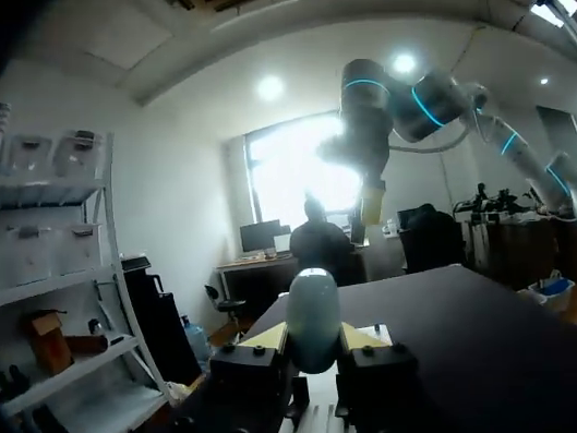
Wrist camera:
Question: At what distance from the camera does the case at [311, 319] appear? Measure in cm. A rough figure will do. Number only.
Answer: 9

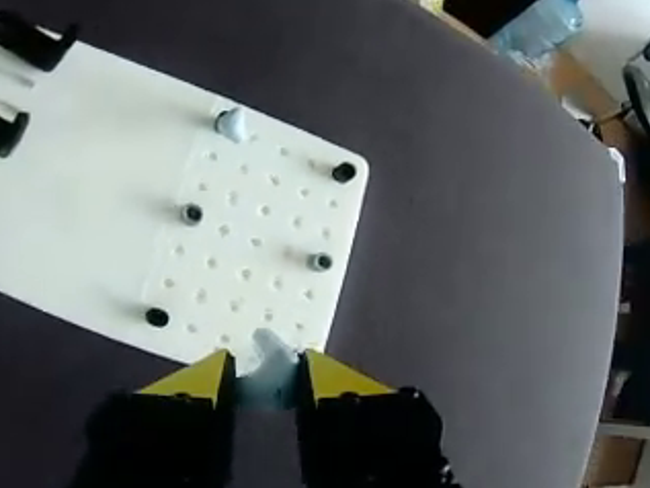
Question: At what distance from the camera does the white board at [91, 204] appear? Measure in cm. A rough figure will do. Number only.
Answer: 21

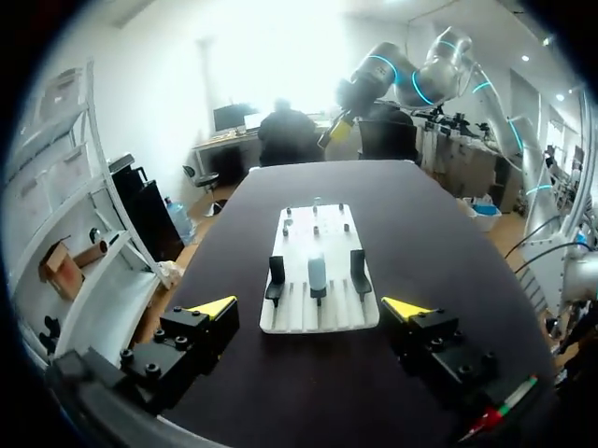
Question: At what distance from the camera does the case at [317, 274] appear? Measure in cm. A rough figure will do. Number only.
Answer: 24

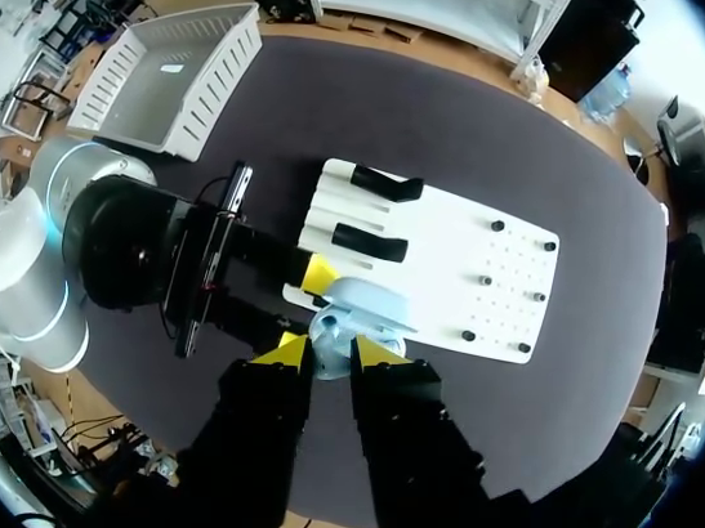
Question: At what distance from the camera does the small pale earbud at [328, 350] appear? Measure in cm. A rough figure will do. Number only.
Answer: 12

